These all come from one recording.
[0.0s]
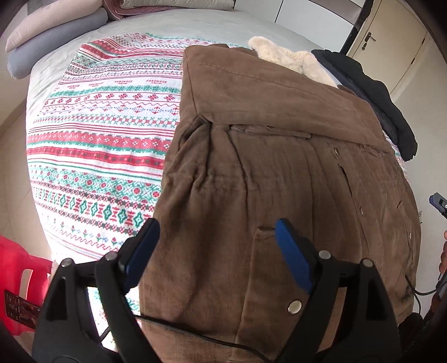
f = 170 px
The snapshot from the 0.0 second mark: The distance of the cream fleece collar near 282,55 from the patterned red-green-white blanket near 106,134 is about 40.2 cm.
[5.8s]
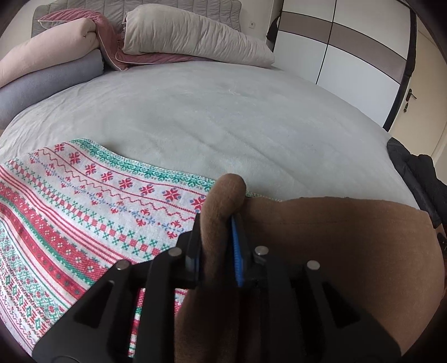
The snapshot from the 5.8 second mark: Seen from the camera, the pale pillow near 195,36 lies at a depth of 64.3 cm.
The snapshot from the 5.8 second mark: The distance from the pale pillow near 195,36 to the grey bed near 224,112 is 66.6 cm.
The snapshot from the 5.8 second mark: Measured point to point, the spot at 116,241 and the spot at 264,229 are 12.8 cm apart.
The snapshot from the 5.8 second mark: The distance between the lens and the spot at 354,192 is 21.2 cm.
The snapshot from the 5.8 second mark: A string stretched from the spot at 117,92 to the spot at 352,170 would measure 59.4 cm.
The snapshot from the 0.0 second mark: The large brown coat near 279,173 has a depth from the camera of 18.6 cm.
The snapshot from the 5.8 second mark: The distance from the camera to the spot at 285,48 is 156.4 cm.
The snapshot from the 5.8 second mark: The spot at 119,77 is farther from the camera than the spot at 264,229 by 36.2 cm.
